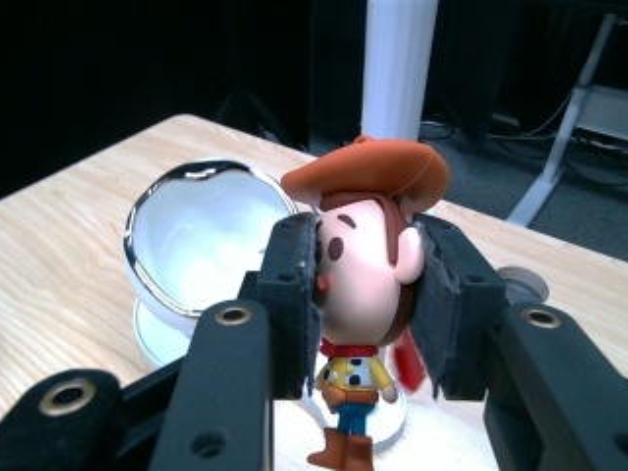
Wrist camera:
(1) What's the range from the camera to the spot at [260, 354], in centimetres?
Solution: 6.2cm
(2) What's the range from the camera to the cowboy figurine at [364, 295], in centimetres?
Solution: 8.7cm
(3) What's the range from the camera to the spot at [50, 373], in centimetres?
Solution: 33.6cm
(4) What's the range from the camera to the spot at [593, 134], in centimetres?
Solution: 172.7cm
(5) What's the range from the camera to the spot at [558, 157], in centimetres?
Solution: 146.9cm
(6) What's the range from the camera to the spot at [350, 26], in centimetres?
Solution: 136.3cm
